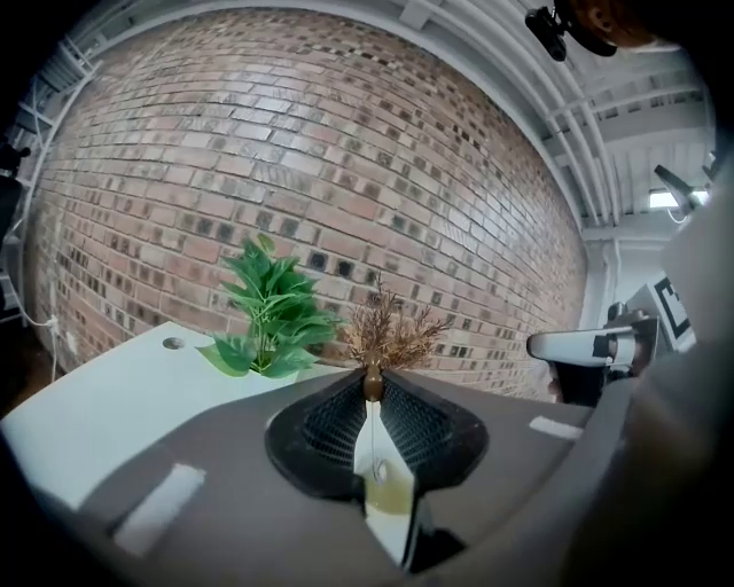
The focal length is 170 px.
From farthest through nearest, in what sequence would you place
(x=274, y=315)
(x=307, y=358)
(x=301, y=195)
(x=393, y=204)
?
(x=393, y=204), (x=301, y=195), (x=274, y=315), (x=307, y=358)

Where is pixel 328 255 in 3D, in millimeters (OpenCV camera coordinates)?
(-111, -94, 448)

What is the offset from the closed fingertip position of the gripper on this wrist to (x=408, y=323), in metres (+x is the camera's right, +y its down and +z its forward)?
(0.118, 0.056, 0.444)

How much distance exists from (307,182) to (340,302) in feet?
1.108

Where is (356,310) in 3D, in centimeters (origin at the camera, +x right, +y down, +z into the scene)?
(-4.1, 5.6, 49.1)

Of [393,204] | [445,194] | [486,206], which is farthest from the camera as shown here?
[486,206]

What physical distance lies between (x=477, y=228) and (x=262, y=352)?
0.781 meters

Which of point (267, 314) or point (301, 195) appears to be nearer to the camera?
point (267, 314)

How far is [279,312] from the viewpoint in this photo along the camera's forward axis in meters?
0.243

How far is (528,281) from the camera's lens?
782 millimetres

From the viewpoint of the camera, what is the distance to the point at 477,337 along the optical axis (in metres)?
0.678

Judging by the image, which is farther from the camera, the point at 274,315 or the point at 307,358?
the point at 274,315

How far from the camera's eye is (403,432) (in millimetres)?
73

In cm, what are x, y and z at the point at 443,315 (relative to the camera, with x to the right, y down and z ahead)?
(26.3, 9.2, 59.5)

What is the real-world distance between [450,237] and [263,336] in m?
0.610

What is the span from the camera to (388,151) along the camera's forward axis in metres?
0.457

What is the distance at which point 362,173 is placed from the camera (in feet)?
1.459

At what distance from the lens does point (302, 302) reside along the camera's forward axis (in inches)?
9.87

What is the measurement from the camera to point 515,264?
2.351ft

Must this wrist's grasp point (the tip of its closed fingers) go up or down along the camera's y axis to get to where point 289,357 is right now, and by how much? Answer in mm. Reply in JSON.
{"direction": "down", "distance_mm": 42}

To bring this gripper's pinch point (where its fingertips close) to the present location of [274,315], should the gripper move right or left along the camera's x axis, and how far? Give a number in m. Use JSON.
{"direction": "left", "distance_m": 0.155}

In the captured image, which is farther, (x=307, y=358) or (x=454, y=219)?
(x=454, y=219)

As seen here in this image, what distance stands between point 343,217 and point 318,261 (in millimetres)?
140

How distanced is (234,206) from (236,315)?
0.286 meters

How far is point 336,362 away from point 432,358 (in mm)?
359

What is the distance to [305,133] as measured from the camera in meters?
0.377

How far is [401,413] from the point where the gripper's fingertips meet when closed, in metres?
0.035
